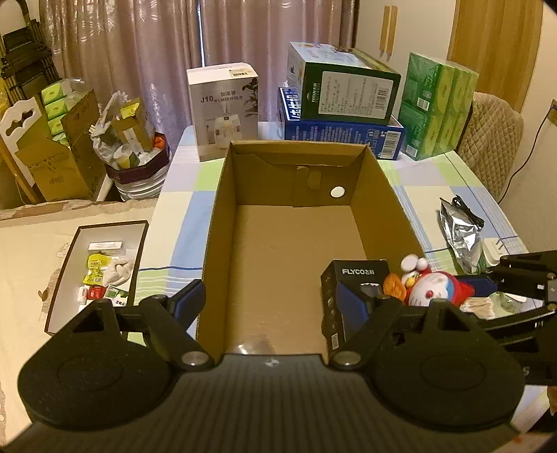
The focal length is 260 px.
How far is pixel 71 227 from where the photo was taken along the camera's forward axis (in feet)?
2.495

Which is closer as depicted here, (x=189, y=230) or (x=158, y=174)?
(x=189, y=230)

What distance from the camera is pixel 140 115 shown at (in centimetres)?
88.0

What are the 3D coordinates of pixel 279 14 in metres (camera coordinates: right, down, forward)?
(0.042, -1.107, 1.075)

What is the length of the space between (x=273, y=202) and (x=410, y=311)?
1.228ft

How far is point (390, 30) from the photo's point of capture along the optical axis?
760mm

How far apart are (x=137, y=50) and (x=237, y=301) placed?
1.505 metres

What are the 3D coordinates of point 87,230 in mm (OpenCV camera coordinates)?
(-549, 29, 631)

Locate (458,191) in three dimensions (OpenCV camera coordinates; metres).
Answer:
(0.454, -0.070, 0.510)

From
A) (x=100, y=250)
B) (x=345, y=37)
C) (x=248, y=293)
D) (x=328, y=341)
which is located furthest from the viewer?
(x=345, y=37)

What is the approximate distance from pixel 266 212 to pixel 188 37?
4.073 ft

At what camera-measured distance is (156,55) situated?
1.151 m

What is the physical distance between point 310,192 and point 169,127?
1.374 meters

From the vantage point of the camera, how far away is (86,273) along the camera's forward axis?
0.621 meters

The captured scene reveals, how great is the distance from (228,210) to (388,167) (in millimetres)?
401

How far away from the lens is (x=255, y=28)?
3.701 feet

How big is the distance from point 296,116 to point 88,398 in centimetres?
54.4

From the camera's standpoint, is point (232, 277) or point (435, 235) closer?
point (232, 277)

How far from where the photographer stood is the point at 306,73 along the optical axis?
424 mm

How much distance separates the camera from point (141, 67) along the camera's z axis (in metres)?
1.178

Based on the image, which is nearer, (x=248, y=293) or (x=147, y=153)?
(x=248, y=293)

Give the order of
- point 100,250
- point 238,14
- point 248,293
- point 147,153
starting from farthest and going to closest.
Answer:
point 238,14 > point 147,153 > point 100,250 > point 248,293

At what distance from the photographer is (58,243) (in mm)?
708
